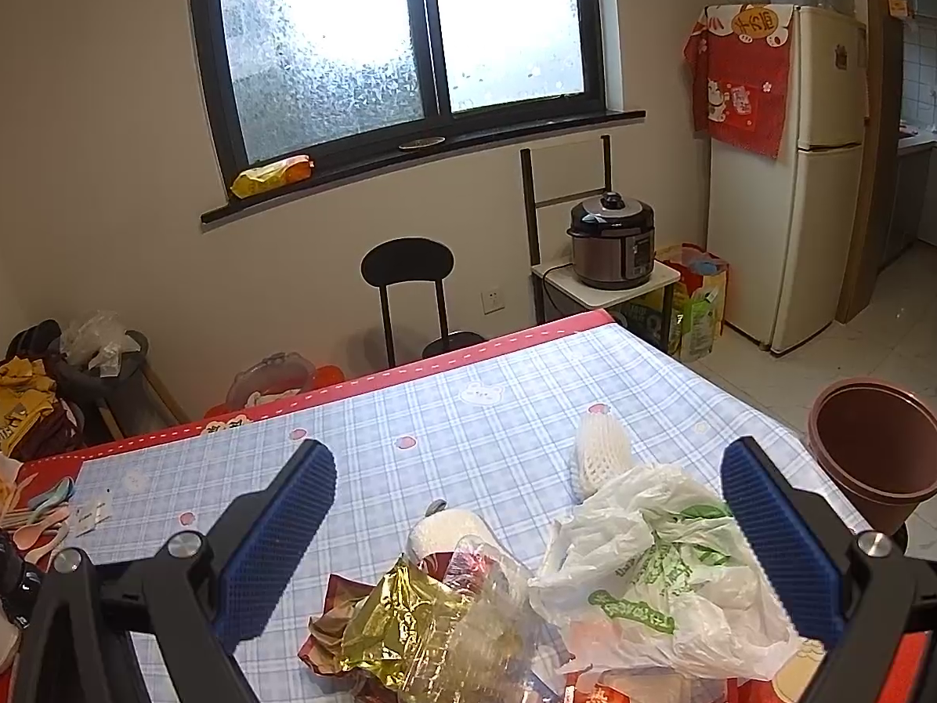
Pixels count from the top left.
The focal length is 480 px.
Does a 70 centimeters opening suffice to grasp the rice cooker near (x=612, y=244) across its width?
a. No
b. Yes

b

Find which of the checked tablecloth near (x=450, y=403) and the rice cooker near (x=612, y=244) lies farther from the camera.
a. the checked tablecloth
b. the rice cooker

b

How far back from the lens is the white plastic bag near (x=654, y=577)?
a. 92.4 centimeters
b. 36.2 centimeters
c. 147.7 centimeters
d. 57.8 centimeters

b

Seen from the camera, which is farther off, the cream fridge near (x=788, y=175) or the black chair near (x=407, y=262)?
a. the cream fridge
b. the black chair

a

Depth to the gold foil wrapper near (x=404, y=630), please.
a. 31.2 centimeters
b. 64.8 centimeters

a

